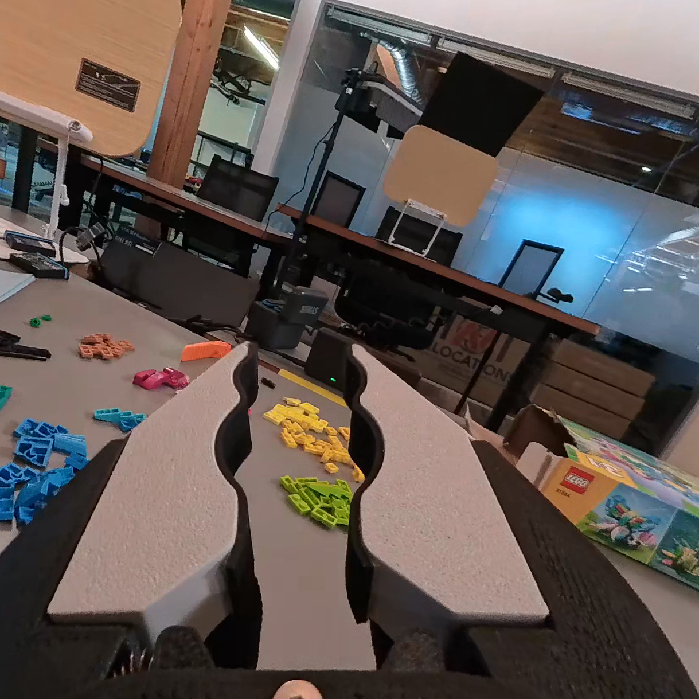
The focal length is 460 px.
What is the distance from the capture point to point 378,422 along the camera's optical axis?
0.10 meters

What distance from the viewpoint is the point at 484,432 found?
56.6 cm

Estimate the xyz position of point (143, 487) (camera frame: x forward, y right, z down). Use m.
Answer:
(0.078, -0.037, 0.026)

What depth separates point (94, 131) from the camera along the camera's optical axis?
0.57 metres

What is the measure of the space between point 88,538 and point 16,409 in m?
0.25

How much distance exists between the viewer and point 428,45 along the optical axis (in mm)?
3842

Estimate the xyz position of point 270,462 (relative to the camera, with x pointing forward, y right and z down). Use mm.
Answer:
(324, -58, 84)

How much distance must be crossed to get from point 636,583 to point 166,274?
646mm

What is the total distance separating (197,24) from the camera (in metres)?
2.73

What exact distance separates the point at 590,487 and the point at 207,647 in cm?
36.3

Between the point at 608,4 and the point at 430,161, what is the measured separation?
279.7 centimetres

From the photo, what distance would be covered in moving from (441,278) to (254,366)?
167.1 centimetres

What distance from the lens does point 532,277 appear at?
2.44 m

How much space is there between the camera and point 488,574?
0.224 ft

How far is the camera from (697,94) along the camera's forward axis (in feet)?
11.12

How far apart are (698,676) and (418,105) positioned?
179.6cm

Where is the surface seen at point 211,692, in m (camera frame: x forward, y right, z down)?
(0.047, -0.015, 0.039)

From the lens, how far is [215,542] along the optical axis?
0.226 feet
